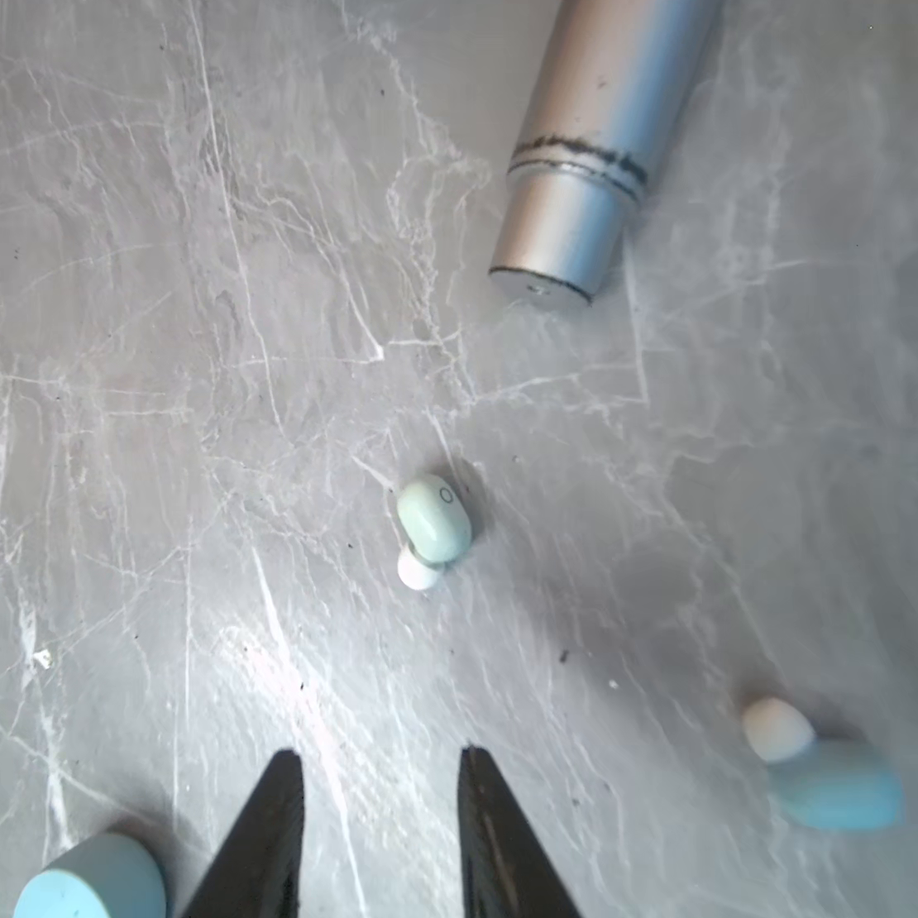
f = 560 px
Does the robot need to move its hand up or down, as its camera sees things, to point at the silver microphone at column 592, row 150?
up
If the gripper were to line up with the shut pale blue case at column 83, row 906, would it shift left or right?
left
Does the mint earbud at column 432, row 524 lie closer than 4.3 inches to the tips of the claw? Write 1 for yes and 0 for no.
1
How far is the pale blue earbud at column 832, row 781 from the end of the gripper fingers (inches)?
3.7
